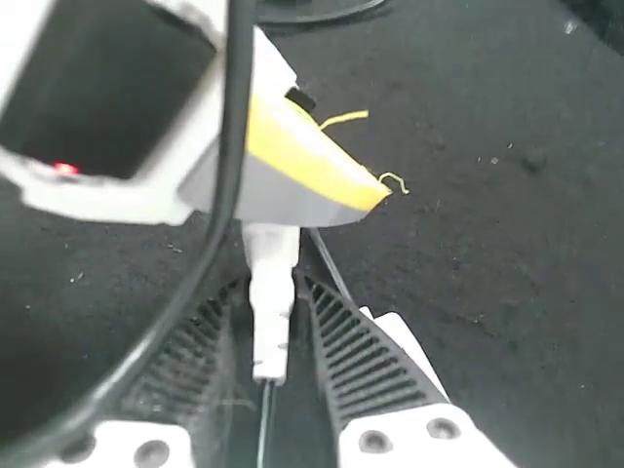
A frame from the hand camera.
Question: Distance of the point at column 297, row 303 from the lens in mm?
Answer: The point at column 297, row 303 sits about 124 mm away.

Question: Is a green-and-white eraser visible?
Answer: No.

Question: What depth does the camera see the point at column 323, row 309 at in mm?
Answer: It's 117 mm away.

